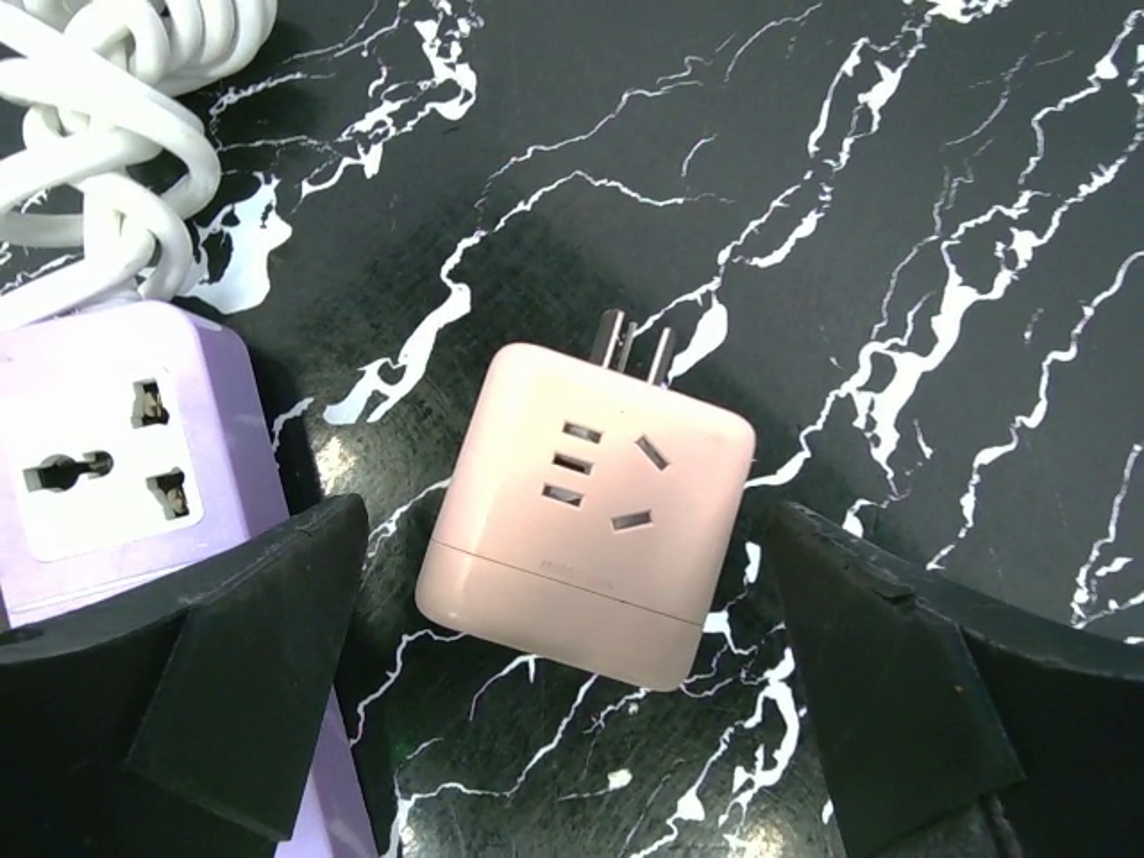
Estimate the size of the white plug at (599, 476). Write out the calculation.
Physical span ≈ 5.6 cm
Edges: (545, 655), (630, 378)
Span in the image = sqrt((630 - 545)^2 + (655 - 378)^2) = 290 px
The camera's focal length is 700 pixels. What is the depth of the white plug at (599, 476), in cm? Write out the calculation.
Distance from the camera = focal length * physical span / span in the image = 700 * 5.6 / 290 = 13.5 cm
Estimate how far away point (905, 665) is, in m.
0.09
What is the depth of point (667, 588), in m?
0.14
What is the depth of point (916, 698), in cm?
8.5
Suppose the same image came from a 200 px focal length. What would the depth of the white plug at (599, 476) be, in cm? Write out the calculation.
Distance from the camera = focal length * physical span / span in the image = 200 * 5.6 / 290 = 3.9 cm
